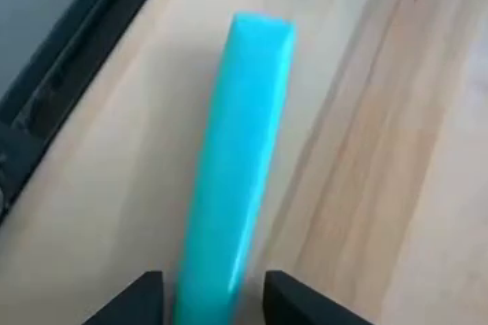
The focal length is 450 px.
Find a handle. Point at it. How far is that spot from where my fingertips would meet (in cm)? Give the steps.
Where the fingertips would meet: pixel (224, 296), depth ~ 10.9 cm
Handle: pixel (225, 209), depth ~ 10.4 cm
Ahead = object depth - fingertip depth = 10.4 - 10.9 = -0.5 cm
Right of the fingertips ~ 0.0 cm
Down from the fingertips ~ -2.1 cm
Total distance = sqrt(ahead**2 + right**2 + down**2) = sqrt((-0.5)**2 + 0.0**2 + (-2.1)**2) = 2.2 cm
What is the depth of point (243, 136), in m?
0.11
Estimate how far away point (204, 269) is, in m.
0.10
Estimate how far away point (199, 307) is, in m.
0.10
